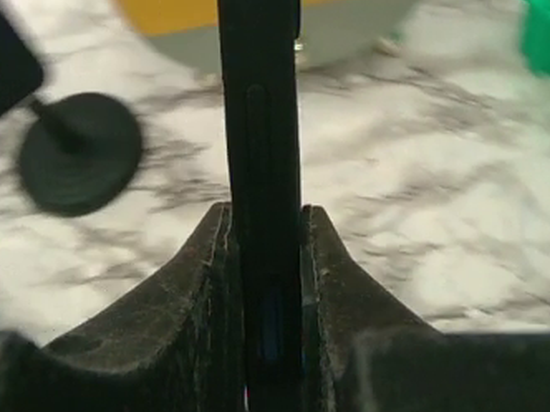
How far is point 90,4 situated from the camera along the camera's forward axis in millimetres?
625

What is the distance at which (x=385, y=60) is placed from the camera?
530 mm

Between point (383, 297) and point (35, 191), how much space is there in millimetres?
483

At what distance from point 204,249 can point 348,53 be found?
1.360 feet

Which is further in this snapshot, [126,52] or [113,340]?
[126,52]

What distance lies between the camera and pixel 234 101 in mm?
106

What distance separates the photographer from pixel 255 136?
0.354ft

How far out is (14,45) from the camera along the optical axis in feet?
1.28

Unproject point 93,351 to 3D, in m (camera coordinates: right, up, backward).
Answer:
(-0.019, -0.015, -0.071)

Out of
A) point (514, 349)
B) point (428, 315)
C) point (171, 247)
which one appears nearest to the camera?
point (514, 349)

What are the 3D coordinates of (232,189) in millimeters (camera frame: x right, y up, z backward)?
(-7, 3, -113)

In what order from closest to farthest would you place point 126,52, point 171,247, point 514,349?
point 514,349
point 171,247
point 126,52

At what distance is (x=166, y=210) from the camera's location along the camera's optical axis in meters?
0.51

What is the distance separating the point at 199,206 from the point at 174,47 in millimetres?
123

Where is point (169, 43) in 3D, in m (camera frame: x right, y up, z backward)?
(-0.078, 0.120, -0.474)

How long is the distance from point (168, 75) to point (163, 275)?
1.603 feet

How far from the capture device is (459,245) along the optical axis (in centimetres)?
45.5

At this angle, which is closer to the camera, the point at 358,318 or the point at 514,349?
the point at 514,349

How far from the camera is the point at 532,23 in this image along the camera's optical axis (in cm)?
46.2

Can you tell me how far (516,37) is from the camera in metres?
0.51

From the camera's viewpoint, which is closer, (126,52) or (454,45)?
(454,45)

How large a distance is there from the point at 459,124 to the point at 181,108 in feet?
0.76

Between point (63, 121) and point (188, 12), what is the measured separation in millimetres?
141
